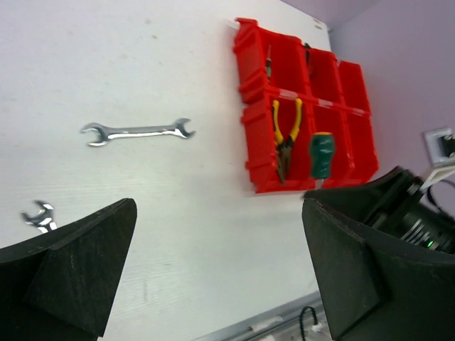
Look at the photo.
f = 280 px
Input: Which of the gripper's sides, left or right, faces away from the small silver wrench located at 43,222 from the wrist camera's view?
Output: Right.
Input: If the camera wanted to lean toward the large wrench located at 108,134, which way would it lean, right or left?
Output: Left.
